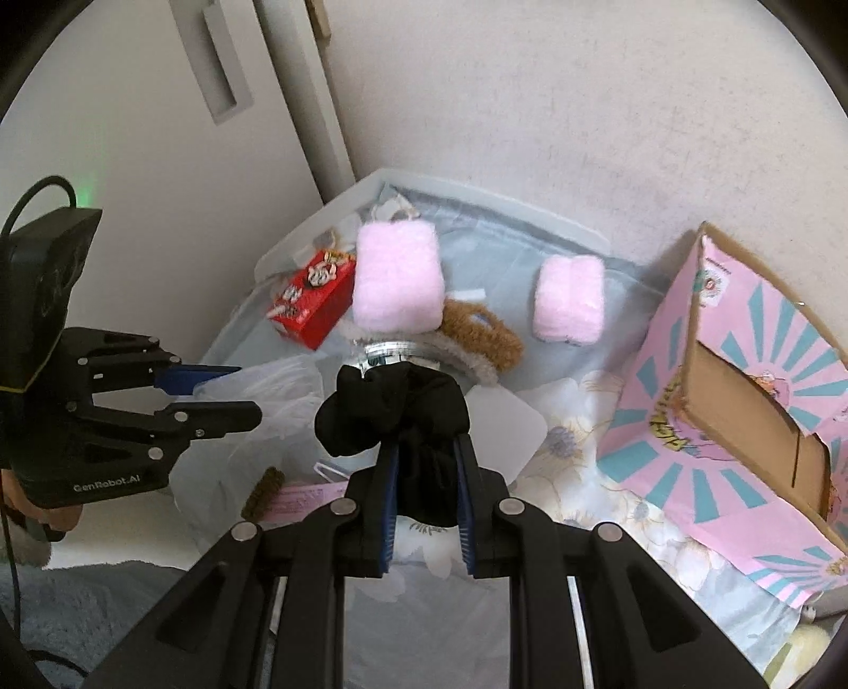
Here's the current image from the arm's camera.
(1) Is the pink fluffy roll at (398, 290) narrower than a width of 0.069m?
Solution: Yes
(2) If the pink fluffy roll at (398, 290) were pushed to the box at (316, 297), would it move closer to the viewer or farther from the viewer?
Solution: Farther
